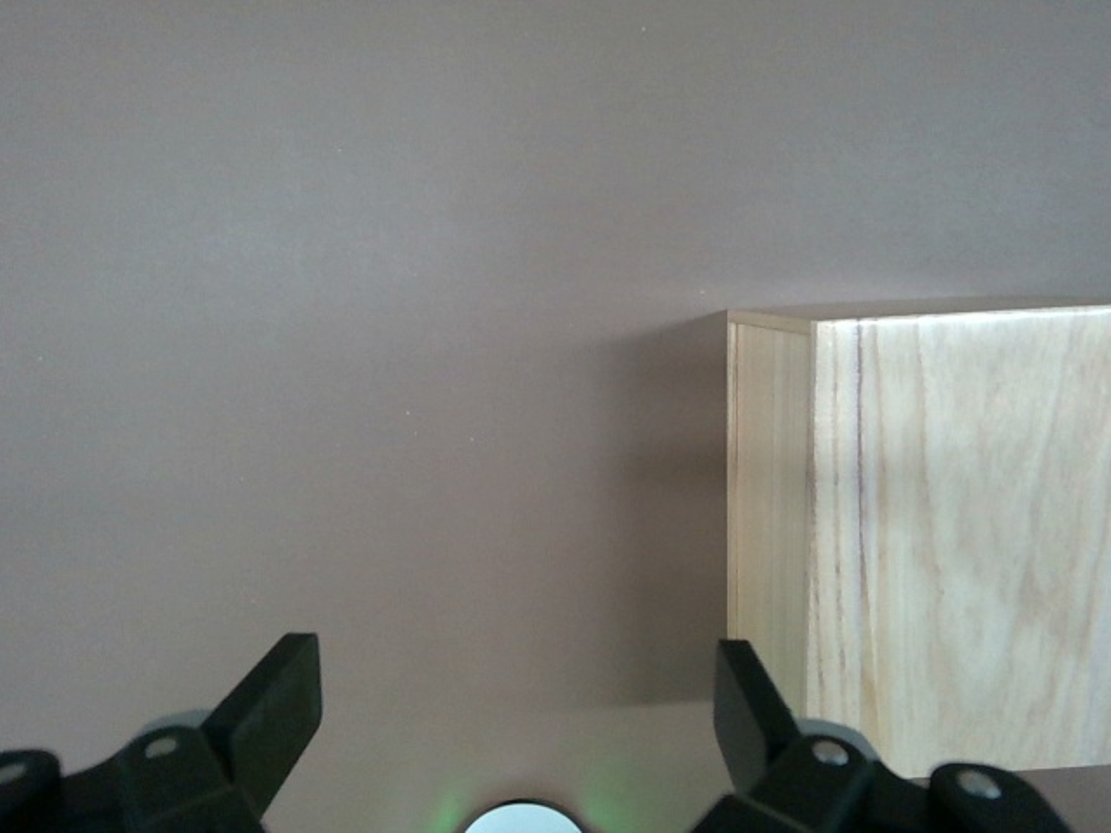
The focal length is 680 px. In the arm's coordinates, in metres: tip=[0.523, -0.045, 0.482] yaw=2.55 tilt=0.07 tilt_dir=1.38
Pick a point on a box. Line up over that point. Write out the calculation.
Box: pixel (938, 521)
Where the gripper would land: (535, 410)
Offset right in the image: about 0.276 m
Offset up in the image: about -0.056 m
Image right, in the arm's axes = (cos(yaw), sin(yaw)) = (cos(2.55), sin(2.55)) = (-0.830, 0.558)
Image up, in the arm's axes = (-sin(yaw), cos(yaw)) = (-0.558, -0.830)
Move = offset right * image right + offset up * image up = 0.276 * (-0.830, 0.558) + (-0.056) * (-0.558, -0.830) = (-0.198, 0.200) m
Target = tip + move = (0.523, -0.045) + (-0.198, 0.200) = (0.325, 0.155) m
Distance to move = sqrt((-0.198)^2 + 0.200^2) = 0.281 m
Already lined up (within 0.02 m)? 0.281 >= 0.02, so no
